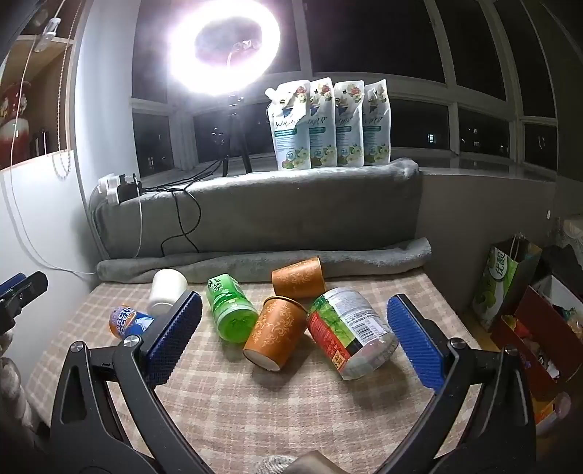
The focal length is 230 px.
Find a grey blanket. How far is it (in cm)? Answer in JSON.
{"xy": [407, 255], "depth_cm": 39.3}
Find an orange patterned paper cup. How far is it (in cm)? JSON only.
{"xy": [282, 323], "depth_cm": 26.1}
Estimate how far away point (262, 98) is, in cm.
101.7
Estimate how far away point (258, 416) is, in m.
0.18
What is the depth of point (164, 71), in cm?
85.1
